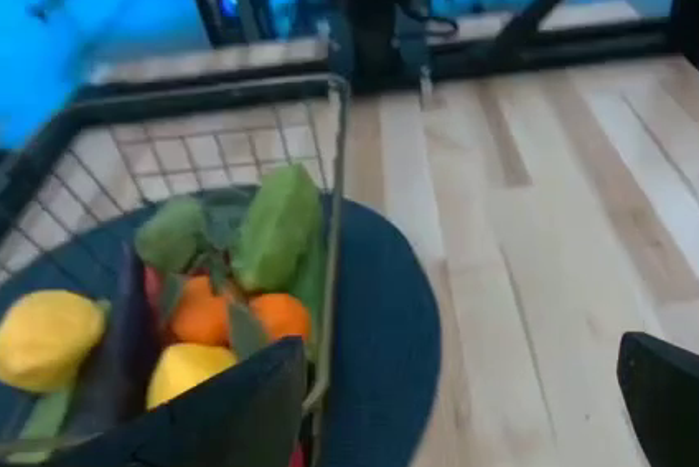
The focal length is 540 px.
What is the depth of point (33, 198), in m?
0.539
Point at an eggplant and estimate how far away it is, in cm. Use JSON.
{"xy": [107, 401], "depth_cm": 28.8}
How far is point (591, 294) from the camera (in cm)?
38.6
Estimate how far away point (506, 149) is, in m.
0.530
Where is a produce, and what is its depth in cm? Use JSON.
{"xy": [46, 335], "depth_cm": 29.1}
